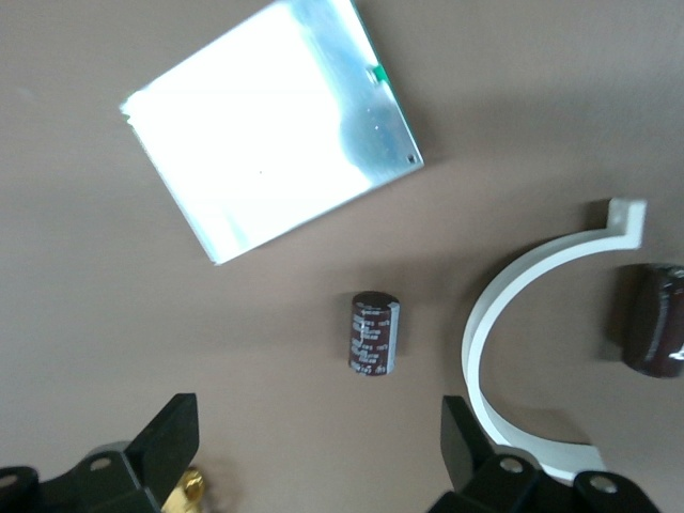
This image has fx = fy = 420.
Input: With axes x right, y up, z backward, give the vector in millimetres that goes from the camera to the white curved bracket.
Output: (80, -37, -244)
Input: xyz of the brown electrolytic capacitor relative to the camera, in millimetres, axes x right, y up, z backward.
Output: (18, -43, -250)
